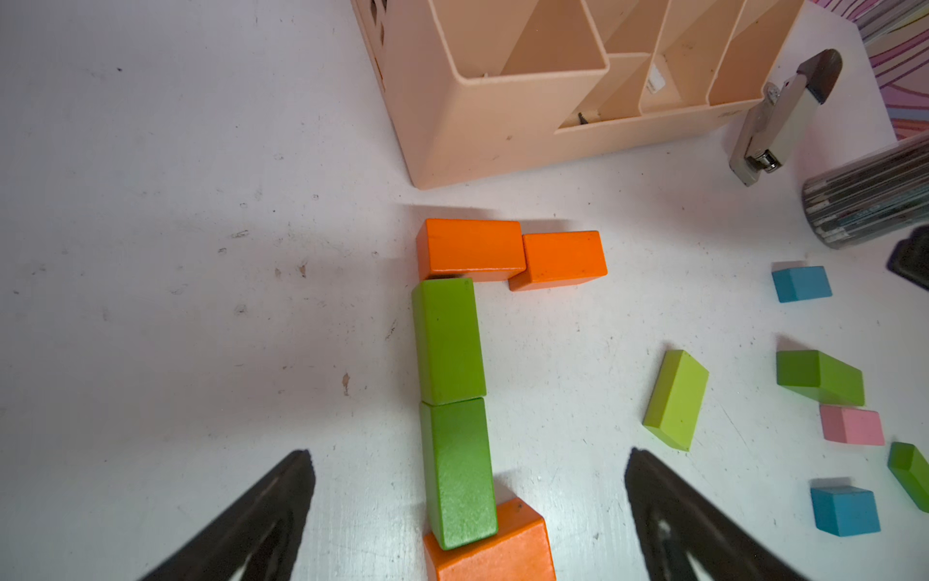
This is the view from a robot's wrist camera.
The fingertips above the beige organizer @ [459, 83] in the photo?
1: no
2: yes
1
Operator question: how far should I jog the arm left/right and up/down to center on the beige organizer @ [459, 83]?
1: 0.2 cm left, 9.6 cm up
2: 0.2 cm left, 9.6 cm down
1
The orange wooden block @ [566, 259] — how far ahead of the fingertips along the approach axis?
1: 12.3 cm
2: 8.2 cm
1
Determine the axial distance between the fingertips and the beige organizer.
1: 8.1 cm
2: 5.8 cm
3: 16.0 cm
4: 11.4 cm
1
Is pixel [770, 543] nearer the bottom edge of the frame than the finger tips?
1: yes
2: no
1
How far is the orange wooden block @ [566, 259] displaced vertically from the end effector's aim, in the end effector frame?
1.1 cm up
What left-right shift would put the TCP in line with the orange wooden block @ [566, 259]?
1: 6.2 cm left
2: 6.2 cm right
2
